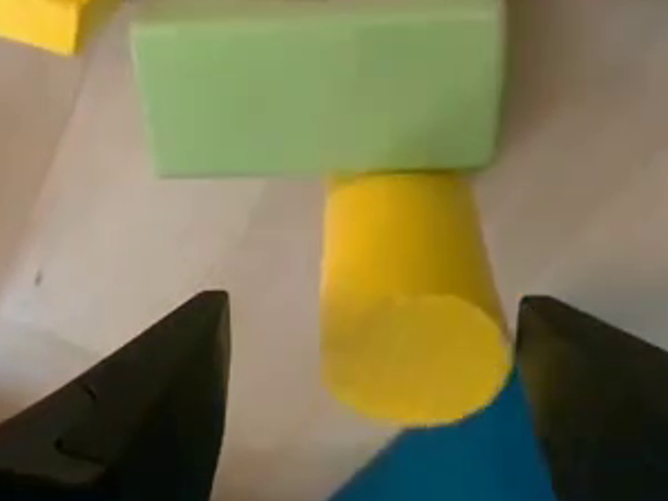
**Estimate the distance between the camera and the yellow cylinder @ (401, 296).
1. 104 mm 2. 35 mm 3. 20 mm 4. 60 mm**
1

**I'd like the distance from the camera to the spot at (590, 403).
1. 85 mm 2. 56 mm**
1

**distance camera the light green block @ (318, 72)
1. 216 mm 2. 115 mm**
2

**What depth does the camera see the spot at (166, 282) at?
1. 35 mm 2. 105 mm 3. 182 mm 4. 60 mm**
3

**Find the depth of the spot at (649, 303).
1. 185 mm 2. 85 mm 3. 39 mm 4. 18 mm**
1

**How much distance lies between the yellow cylinder @ (401, 296) and the light green block @ (318, 72), point to point?
1. 38 mm 2. 175 mm 3. 82 mm 4. 373 mm**
1

**Please give distance of the spot at (655, 265) from the spot at (72, 439).
1. 541 mm 2. 152 mm 3. 287 mm**
2

